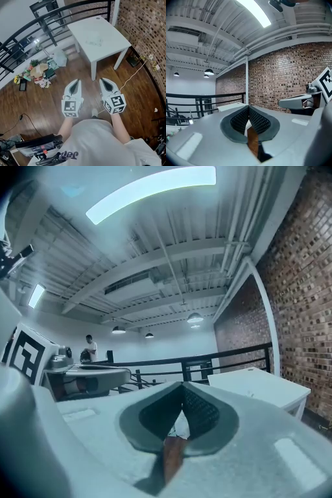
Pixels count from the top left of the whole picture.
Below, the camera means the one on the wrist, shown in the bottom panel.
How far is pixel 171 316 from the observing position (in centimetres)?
495.7

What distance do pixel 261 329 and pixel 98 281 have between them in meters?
3.755

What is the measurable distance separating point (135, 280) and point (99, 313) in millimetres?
3204

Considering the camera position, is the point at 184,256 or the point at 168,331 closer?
the point at 184,256

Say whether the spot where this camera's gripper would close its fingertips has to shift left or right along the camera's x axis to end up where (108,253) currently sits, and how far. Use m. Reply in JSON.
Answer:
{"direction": "left", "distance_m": 1.185}

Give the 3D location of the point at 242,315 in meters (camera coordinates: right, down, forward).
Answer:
(2.045, -0.461, 2.149)

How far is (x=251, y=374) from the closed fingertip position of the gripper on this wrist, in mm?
1089

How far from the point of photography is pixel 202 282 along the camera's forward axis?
9.087ft

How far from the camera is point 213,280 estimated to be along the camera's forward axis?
8.675 ft

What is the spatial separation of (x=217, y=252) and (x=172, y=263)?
0.997 metres

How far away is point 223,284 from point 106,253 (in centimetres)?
343.8

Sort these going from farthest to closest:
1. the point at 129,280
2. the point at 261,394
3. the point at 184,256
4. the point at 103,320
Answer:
the point at 103,320, the point at 129,280, the point at 184,256, the point at 261,394

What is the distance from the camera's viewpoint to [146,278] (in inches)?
80.86

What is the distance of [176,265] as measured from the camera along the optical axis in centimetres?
208.2

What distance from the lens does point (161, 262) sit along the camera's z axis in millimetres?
1607

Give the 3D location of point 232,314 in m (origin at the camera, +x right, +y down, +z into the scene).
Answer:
(2.231, -0.613, 2.782)

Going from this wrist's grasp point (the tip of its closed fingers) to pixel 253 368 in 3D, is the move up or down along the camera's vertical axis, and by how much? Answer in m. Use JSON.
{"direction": "down", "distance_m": 0.381}

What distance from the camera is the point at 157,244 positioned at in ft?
4.881

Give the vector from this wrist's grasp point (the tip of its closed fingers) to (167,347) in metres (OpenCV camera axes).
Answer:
(0.075, 0.883, 5.620)

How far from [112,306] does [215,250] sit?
3955 mm

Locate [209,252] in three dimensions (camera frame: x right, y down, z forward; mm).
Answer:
(735, -1432, 1362)

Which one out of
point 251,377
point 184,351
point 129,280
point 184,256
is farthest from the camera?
point 184,351

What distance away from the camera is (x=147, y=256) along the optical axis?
163.4 cm

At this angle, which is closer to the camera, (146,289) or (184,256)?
(184,256)

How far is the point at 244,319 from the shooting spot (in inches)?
81.37

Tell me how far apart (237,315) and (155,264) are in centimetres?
259.4

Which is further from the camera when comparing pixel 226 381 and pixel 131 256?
pixel 131 256
